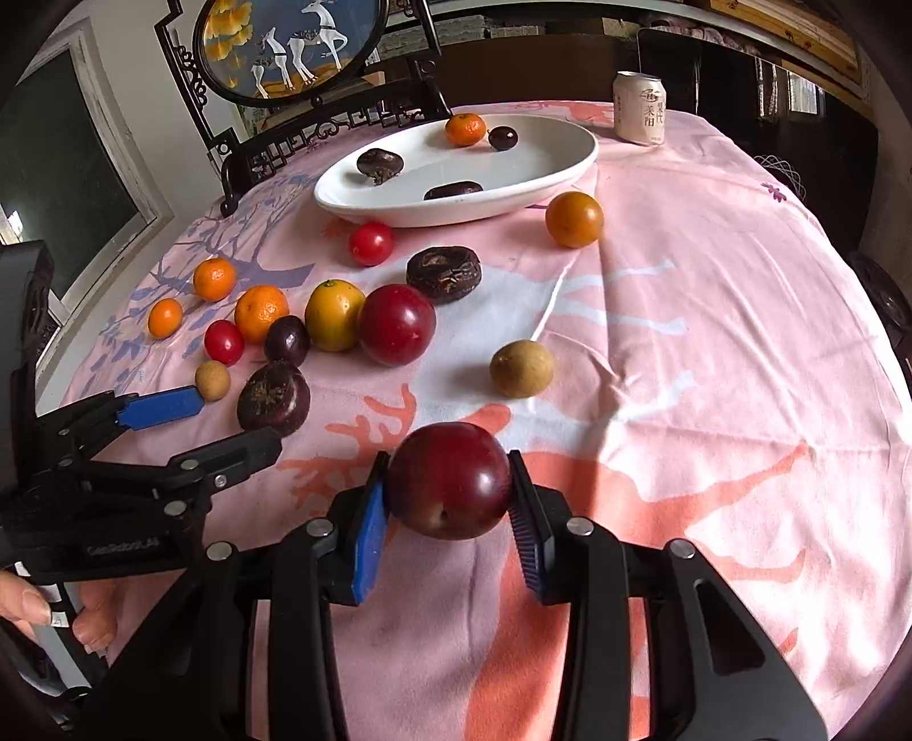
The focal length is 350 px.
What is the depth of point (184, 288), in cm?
31.3
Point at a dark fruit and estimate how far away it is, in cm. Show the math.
Position in the image: (444, 273)
Opposite edges: (406, 277), (481, 272)
Span in the image = sqrt((481 - 406)^2 + (277 - 272)^2) = 75 px
Actual span ≈ 4.1 cm
Depth = focal length * actual span / span in the image = 350 * 4.1 / 75 = 19.1 cm
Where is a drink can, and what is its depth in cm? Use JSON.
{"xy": [638, 104], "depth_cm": 26.3}
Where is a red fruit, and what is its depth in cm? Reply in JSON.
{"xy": [448, 487], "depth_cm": 9.4}
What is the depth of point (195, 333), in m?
0.243
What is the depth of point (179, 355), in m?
0.229
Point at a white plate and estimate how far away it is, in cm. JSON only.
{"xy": [552, 153], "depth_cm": 27.9}
